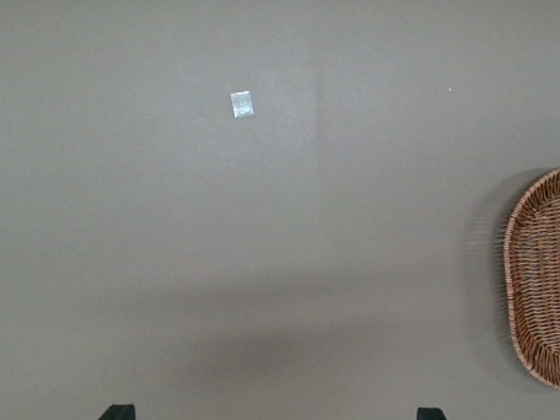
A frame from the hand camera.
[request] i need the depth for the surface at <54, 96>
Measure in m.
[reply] Roughly 0.598 metres from the viewpoint.
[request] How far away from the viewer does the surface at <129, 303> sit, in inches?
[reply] It's roughly 24.0 inches from the lens.
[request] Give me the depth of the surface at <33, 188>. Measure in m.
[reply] 0.603 metres or so.
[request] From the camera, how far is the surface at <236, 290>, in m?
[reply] Depth: 0.608 metres.
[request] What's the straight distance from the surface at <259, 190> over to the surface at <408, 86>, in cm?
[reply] ~22.6 centimetres
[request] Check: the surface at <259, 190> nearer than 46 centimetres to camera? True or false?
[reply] false
